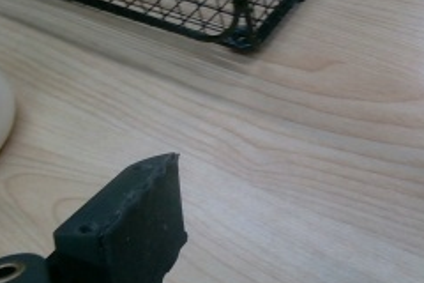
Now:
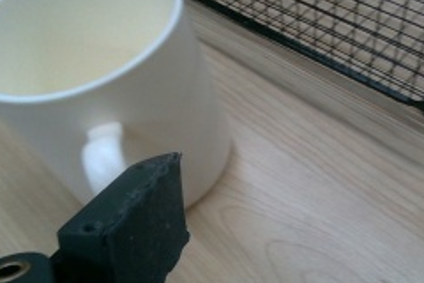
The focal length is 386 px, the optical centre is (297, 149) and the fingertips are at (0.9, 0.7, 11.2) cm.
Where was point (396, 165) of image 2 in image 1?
[198, 103]
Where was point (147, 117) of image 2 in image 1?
out of view
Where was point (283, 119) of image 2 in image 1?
[83, 78]
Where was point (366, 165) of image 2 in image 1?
[168, 108]
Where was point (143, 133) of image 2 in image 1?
out of view
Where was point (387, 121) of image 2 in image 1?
[192, 62]
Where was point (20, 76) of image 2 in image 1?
out of view
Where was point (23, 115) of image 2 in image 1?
out of view
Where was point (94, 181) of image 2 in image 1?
out of view
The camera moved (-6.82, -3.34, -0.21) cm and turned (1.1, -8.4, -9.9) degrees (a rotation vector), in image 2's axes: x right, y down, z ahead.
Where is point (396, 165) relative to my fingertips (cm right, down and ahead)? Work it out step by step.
In image 1: (198, 103)
Lens distortion: small
Corrected for the turn = (198, 103) rotated by (-1.1, 8.4, 9.9) degrees = (265, 100)
Shift in x = 265 - 396 = -131 px
Pixels from centre = 265 - 297 = -32 px
Depth = (focal length * move right - pixels from centre * move ahead) / shift = (386 * (-6.82) - (-32) * (-0.21)) / (-131) = (-2632.52 - 6.72) / (-131) = -2639.24 / (-131) = 20.1 cm
Right of the camera = (x - centre x) * depth / focal length = (396 - 297) * 20.1 / 386 = 5.2 cm
Down from the camera = (y - centre y) * depth / focal length = (165 - 149) * 20.1 / 386 = 0.8 cm
Offset = (right, down, depth) - fingertips = (5.2, 0.8, 20.1) - (0.9, 0.7, 11.2) = (4.3, 0.1, 8.9) cm
Would closing now pinch that exact spot? no
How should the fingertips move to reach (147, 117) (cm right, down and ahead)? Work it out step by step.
In image 1: out of view, so can't triangulate
Depth ~ 13.8 cm
Right of the camera = (x - centre x) * depth / focal length = (147 - 297) * 13.8 / 386 = -5.4 cm
Down from the camera = (y - centre y) * depth / focal length = (117 - 149) * 13.8 / 386 = -1.1 cm
Offset = (right, down, depth) - fingertips = (-5.4, -1.1, 13.8) - (0.9, 0.7, 11.2) = (-6.3, -1.8, 2.6) cm
Would closing now pinch that exact spot? no
